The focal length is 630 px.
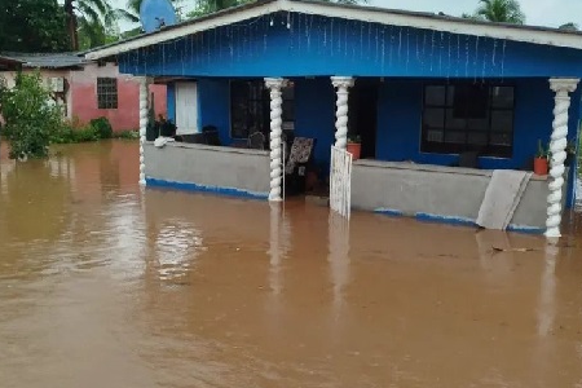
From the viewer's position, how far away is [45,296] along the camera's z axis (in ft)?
23.0

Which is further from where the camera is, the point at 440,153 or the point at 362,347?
the point at 440,153

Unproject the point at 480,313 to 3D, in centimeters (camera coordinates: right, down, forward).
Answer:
(198, 125, 651)

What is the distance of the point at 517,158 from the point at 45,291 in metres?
8.61

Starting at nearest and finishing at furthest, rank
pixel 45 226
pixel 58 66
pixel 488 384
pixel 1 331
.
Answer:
pixel 488 384
pixel 1 331
pixel 45 226
pixel 58 66

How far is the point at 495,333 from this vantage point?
6.00 meters

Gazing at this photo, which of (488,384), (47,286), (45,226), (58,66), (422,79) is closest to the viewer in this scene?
(488,384)

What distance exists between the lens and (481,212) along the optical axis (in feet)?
33.2

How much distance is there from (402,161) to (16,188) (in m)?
8.58

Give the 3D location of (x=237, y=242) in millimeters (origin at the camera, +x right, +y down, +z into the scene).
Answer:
(-803, 726, 9403)

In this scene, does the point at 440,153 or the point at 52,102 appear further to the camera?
the point at 52,102

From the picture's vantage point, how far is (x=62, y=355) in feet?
18.2

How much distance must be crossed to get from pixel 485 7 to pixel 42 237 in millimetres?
34447

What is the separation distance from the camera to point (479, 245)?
364 inches

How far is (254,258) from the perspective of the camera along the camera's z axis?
28.1 feet

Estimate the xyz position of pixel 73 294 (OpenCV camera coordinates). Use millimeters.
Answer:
(-2453, 1128, 7103)

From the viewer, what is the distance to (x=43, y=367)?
530cm

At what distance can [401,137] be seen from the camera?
12.9 m

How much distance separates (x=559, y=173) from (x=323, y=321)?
17.0 feet

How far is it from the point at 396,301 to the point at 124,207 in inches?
268

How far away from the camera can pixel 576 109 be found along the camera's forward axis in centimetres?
1170

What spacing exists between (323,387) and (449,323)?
186 cm

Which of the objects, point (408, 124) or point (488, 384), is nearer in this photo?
point (488, 384)
